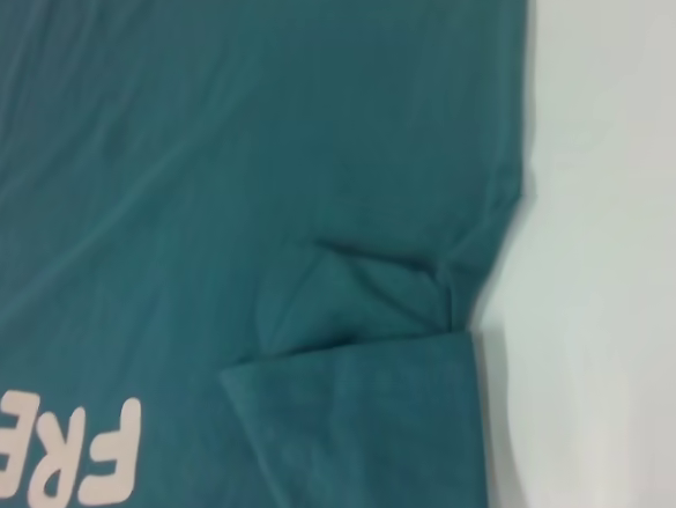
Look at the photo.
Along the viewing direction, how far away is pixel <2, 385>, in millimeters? 382 millimeters
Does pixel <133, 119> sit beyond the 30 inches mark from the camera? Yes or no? No
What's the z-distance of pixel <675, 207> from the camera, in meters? 0.245 meters
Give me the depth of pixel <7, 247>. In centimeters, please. 42.7 centimeters
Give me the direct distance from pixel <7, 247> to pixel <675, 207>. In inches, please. 14.4 inches
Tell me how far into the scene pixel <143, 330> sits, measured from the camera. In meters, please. 0.345 meters
